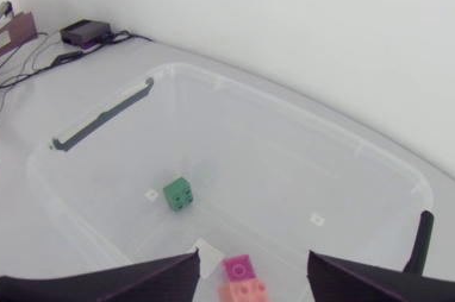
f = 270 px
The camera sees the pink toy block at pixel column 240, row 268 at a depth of 287 millimetres.
